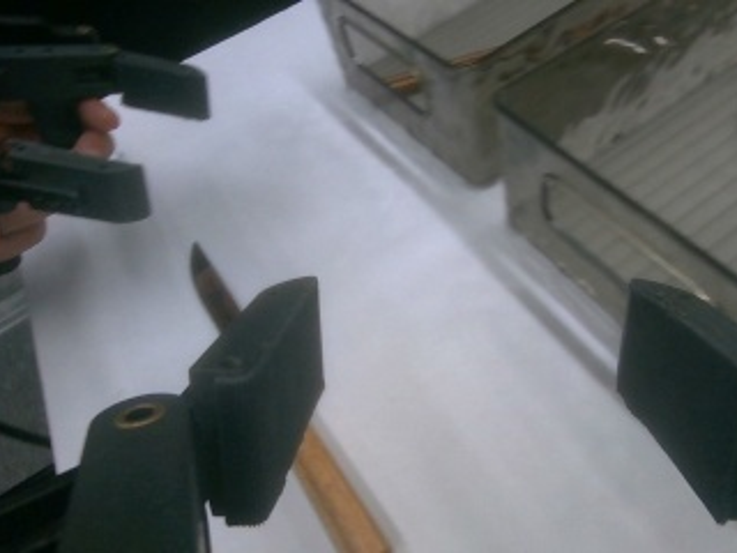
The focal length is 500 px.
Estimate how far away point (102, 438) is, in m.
0.060
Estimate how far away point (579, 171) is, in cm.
17.3
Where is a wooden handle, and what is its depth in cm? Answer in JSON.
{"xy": [353, 526], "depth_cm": 18.2}
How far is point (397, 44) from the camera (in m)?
0.245
